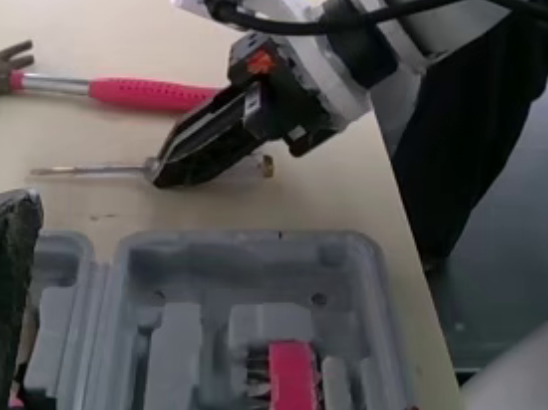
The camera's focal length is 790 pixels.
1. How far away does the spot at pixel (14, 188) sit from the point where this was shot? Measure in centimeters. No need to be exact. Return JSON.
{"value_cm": 39}
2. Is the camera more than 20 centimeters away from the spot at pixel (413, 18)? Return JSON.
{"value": true}
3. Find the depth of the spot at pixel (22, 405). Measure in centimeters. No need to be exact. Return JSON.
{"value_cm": 28}
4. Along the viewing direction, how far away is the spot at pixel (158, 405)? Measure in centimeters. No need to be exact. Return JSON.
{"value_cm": 28}
